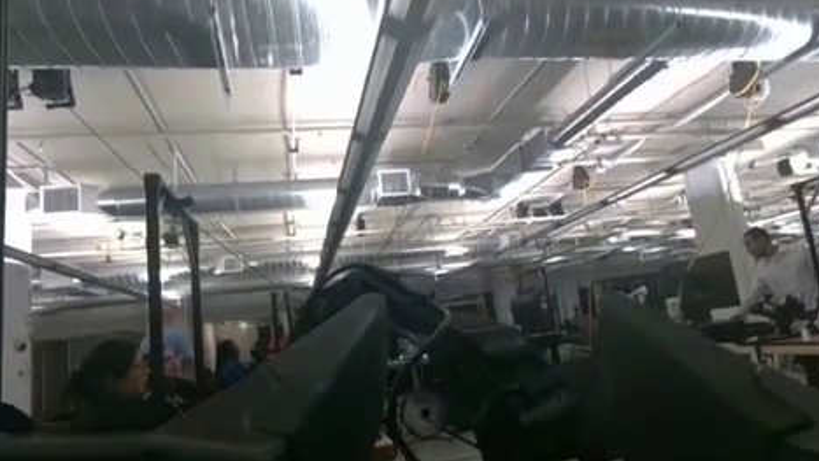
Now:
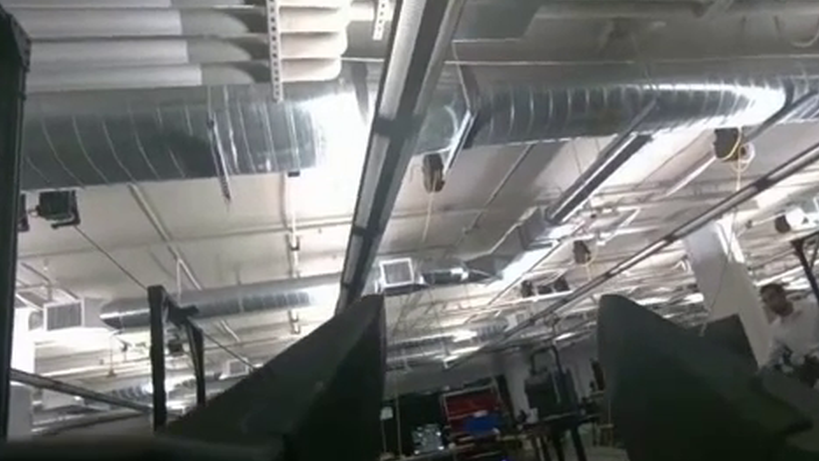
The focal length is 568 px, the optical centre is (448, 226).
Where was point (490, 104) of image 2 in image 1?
[504, 13]
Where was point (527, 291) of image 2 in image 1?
[521, 212]
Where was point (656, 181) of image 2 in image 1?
[665, 112]
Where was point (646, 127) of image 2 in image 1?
[662, 52]
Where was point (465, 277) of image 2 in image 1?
[462, 193]
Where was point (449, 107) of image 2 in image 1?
[462, 14]
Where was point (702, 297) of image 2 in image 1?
[694, 233]
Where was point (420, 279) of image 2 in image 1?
[416, 191]
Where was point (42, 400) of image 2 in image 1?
[41, 280]
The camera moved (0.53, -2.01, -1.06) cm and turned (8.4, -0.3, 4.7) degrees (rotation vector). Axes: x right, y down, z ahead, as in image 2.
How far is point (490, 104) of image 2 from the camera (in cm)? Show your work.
Match in image 1: (504, 13)
Lens distortion: small
With the camera's turn undone = (504, 13) rotated by (-8.4, 0.3, -4.7) degrees = (491, 100)
Disparity in y = 100 - 104 = -4 px, too small to triangulate
Depth ≈ 261.2 cm
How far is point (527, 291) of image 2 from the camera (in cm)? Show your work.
Match in image 1: (521, 212)
Lens distortion: small
With the camera's turn undone = (521, 212) rotated by (-8.4, 0.3, -4.7) degrees = (527, 289)
Disparity in y = 289 - 291 = -2 px, too small to triangulate
Depth ≈ 505.7 cm
